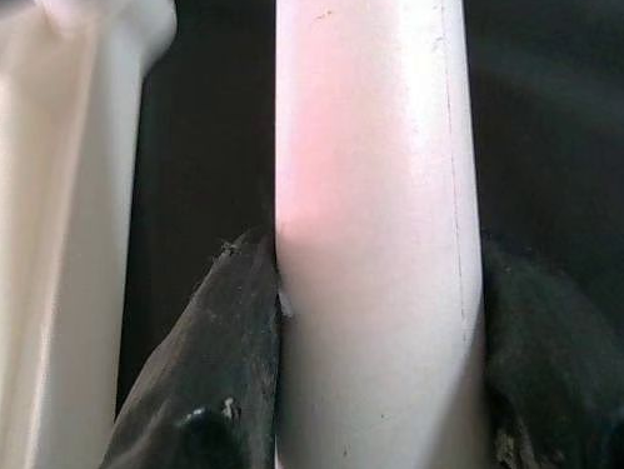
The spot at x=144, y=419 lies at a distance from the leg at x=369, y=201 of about 1.6 inches.
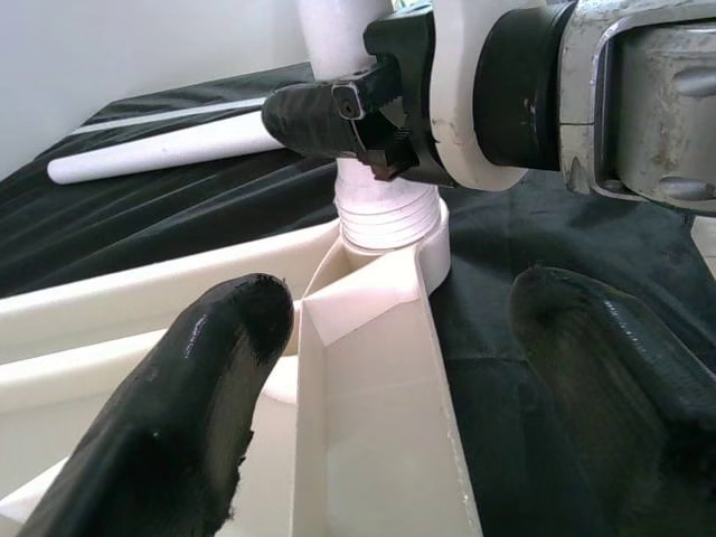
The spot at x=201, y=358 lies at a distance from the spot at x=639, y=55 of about 4.0 inches.
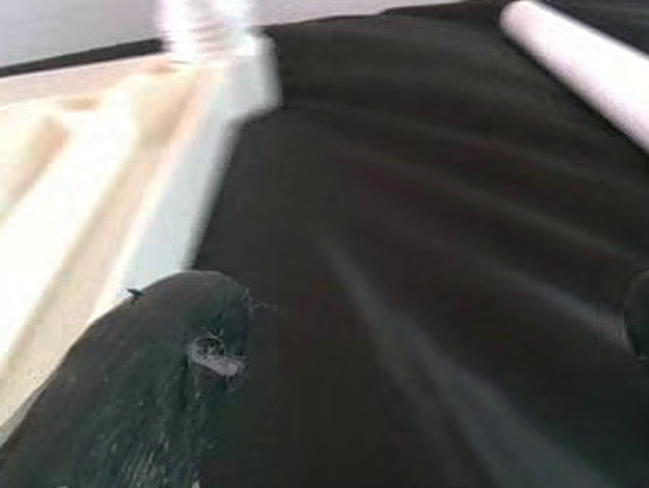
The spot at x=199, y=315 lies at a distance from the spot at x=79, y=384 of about 0.8 inches.
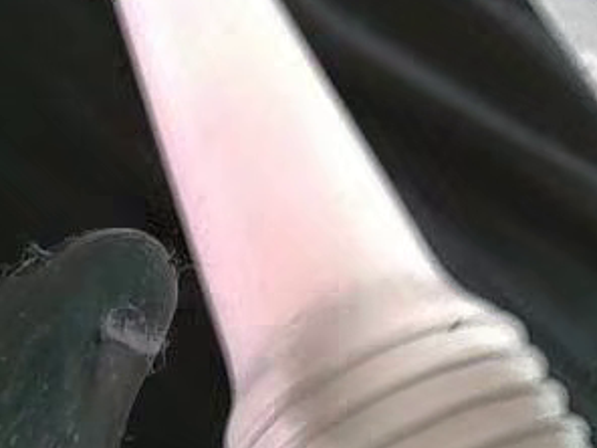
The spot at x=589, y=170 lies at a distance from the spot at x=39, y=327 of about 8.3 inches.
